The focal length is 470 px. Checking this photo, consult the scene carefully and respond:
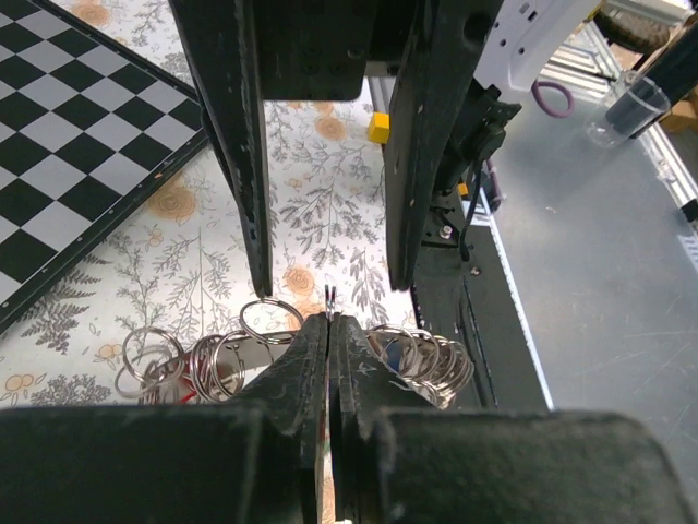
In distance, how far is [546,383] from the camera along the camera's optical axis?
1.540 ft

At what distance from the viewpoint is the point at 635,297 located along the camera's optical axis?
0.59 m

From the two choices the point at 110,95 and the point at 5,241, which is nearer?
the point at 5,241

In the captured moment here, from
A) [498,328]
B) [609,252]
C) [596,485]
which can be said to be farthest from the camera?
[609,252]

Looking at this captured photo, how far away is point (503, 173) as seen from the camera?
2.081 feet

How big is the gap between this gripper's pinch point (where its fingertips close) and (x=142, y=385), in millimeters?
250

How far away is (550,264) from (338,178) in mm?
275

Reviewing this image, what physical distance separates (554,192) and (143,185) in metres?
0.52

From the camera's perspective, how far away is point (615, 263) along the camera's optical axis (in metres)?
0.61

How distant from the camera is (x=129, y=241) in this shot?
1.317 ft

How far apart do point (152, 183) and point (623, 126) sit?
2.364 feet

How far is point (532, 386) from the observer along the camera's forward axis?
46.1cm

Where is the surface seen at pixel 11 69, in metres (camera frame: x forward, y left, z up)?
(0.430, 0.315, 0.180)

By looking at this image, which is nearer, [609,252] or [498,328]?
[498,328]

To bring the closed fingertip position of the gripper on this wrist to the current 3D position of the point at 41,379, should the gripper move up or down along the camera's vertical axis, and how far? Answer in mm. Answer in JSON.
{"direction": "down", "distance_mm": 62}

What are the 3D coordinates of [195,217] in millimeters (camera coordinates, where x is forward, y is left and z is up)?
(437, 144, 41)

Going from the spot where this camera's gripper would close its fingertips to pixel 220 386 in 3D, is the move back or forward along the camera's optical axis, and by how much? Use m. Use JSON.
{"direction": "forward", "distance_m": 0.178}

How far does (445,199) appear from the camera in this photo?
549 mm

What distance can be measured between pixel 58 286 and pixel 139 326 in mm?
70

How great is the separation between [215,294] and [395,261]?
28.7cm

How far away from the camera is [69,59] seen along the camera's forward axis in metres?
0.46

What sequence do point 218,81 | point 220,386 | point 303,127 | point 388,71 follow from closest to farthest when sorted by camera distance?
point 218,81, point 388,71, point 220,386, point 303,127

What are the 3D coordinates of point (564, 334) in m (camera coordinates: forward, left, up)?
(0.513, -0.235, -0.079)

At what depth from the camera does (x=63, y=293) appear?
14.18 inches

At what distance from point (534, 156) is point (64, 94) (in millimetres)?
591

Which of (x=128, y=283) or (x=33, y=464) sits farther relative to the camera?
(x=128, y=283)

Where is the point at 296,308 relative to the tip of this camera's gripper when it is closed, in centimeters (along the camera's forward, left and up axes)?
(27.1, 4.3, -2.1)
